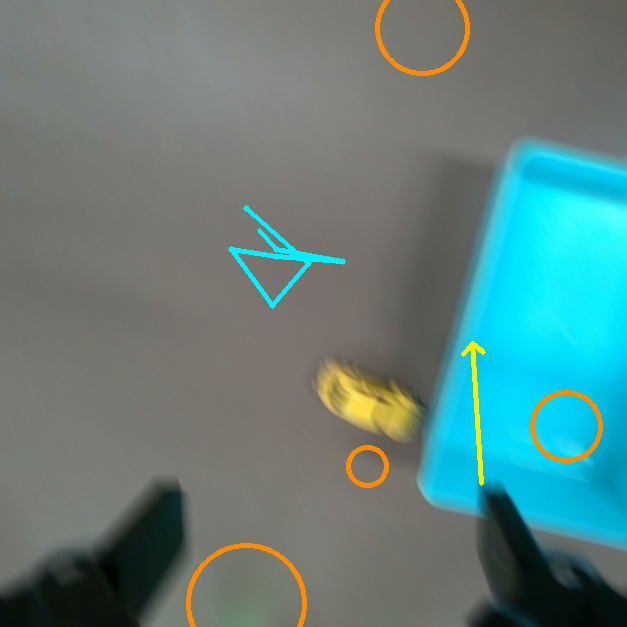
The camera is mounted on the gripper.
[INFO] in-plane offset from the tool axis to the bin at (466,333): Right 93 mm, up 14 mm.
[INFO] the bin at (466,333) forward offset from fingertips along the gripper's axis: 261 mm.
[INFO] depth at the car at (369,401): 518 mm.
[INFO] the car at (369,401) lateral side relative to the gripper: Right.
